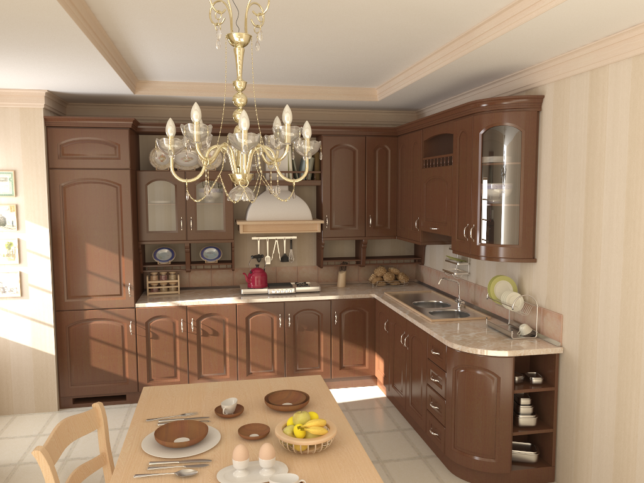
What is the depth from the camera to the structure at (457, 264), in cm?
449.7
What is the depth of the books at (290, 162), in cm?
512.4
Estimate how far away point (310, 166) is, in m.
5.114
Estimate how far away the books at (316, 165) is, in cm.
516.7
